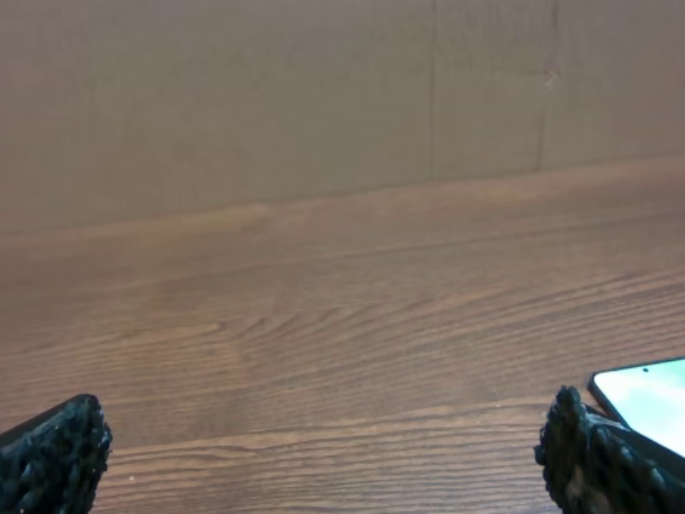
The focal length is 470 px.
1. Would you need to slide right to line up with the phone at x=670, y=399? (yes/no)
yes
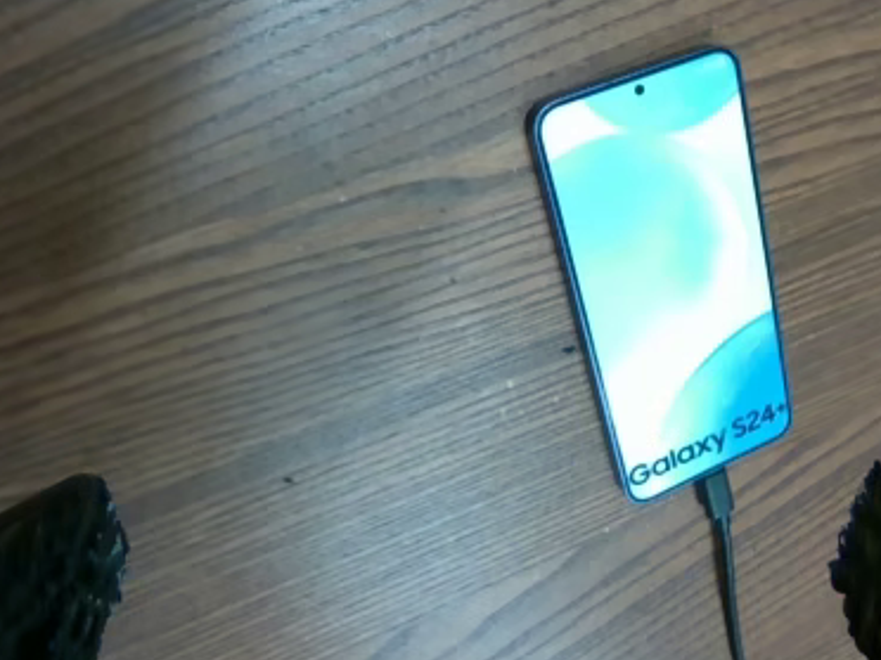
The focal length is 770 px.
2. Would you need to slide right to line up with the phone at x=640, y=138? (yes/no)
yes
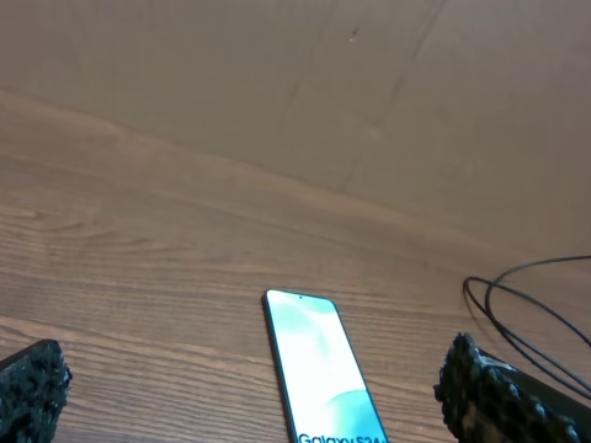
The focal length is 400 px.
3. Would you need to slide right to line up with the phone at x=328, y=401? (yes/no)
yes
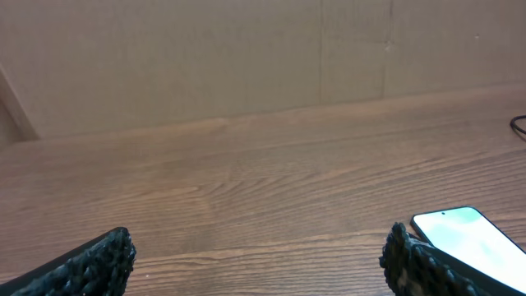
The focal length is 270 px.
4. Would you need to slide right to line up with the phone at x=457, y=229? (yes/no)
yes
